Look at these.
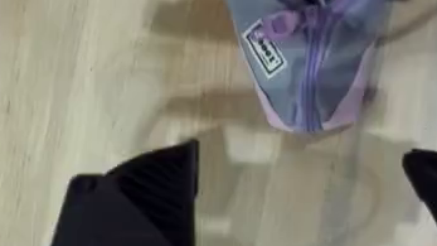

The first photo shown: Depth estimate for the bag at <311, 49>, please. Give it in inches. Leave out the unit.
12.2
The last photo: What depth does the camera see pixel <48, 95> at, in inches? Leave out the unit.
15.8
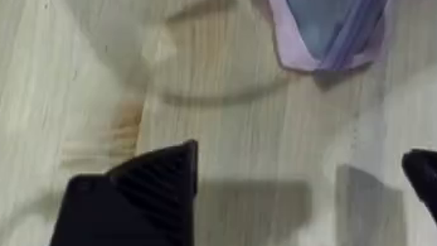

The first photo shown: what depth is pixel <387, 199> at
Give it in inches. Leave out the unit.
14.5
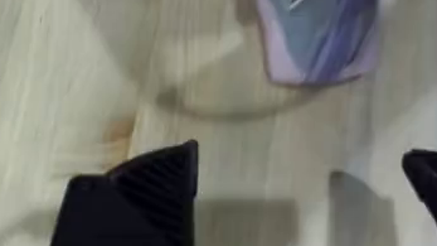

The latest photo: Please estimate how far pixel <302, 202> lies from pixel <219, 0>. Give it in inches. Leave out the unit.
5.9
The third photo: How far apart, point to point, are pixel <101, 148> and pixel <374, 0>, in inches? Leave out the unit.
7.5
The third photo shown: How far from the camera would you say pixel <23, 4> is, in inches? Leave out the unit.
12.3
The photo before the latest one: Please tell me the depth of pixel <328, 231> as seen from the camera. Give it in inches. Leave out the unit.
11.5
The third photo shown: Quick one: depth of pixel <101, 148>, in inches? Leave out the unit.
11.6
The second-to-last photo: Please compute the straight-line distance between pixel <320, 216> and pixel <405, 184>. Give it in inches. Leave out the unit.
2.3
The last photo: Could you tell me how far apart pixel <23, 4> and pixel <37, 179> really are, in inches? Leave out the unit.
4.8
